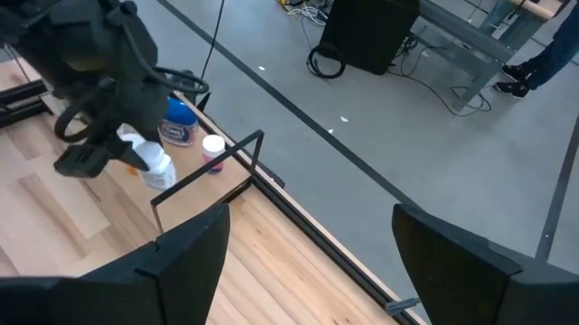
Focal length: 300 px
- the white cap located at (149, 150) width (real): 3.1 centimeters
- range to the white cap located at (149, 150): 43.6 centimeters
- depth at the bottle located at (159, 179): 45.7 centimeters
